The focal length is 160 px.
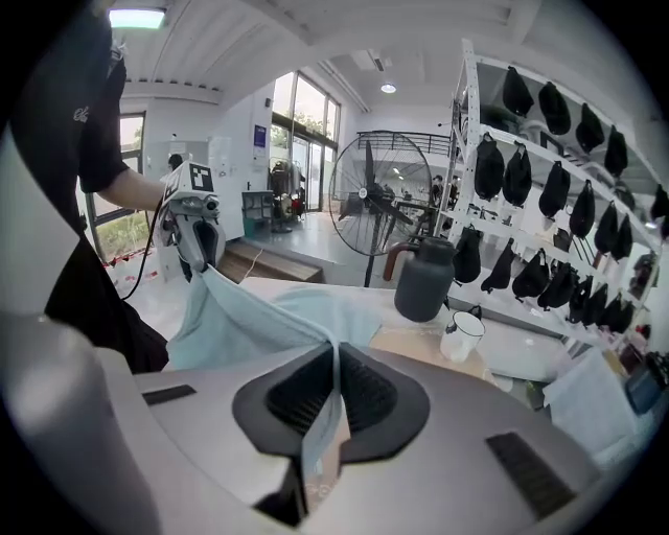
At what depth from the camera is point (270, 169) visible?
2.998m

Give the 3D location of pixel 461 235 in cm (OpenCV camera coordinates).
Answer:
(56.1, -13.3, 60.1)

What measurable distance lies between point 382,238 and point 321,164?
15.288ft

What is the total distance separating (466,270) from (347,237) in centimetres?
79.8

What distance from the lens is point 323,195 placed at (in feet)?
16.490

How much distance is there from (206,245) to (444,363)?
0.542 m

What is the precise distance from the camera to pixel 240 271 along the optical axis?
183.0 centimetres

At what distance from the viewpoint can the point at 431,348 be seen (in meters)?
0.312

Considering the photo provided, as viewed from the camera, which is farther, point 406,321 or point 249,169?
point 249,169

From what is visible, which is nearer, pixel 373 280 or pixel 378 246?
pixel 378 246

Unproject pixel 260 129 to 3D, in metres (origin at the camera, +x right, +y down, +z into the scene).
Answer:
(-1.558, -2.766, 2.421)

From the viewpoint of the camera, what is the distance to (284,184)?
10.450 ft

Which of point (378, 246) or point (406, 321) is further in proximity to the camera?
point (378, 246)

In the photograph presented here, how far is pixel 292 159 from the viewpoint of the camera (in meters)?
3.535

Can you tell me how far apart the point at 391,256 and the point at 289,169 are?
12.472 ft

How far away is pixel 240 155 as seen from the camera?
2.234 m

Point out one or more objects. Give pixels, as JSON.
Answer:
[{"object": "towel", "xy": [319, 435]}]

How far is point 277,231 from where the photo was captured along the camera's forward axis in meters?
2.921
